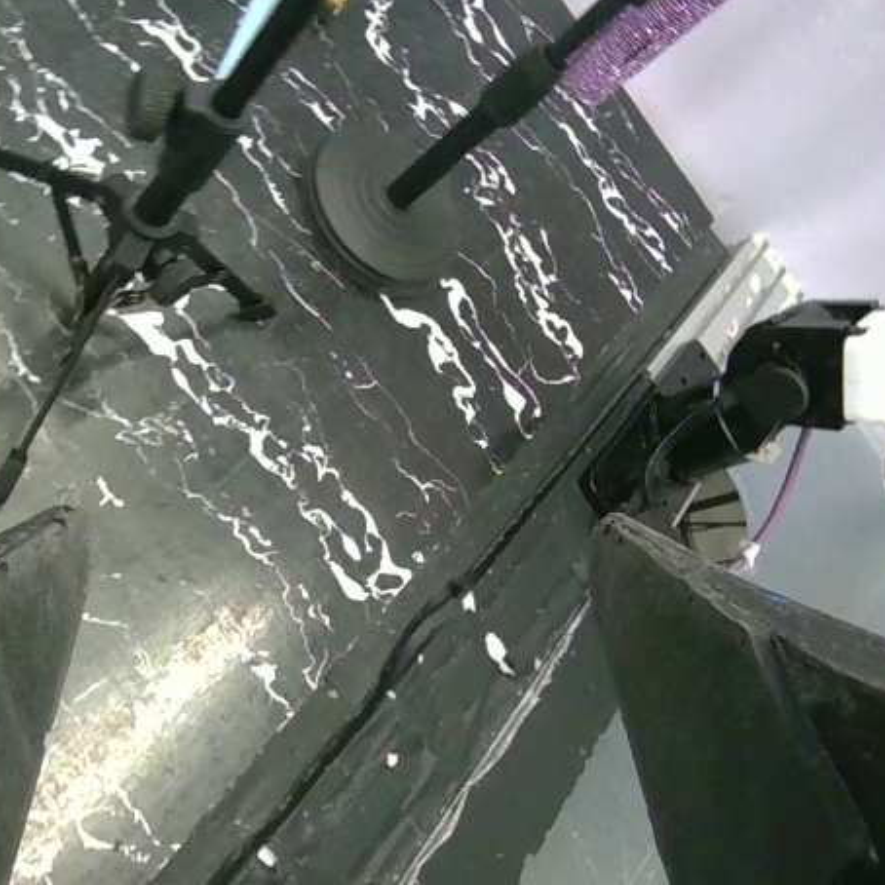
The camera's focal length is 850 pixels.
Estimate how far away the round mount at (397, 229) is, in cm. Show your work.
Actual span ≈ 10.5 cm
Edges: (317, 150), (443, 275)
Apparent span = √((443 - 317)² + (275 - 150)²) = 177 px
Distance from the camera = focal length · actual span / apparent span = 850 · 10.5 / 177 = 50.4 cm
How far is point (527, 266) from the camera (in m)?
0.583
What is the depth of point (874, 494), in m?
0.751
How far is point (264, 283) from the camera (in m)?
0.456
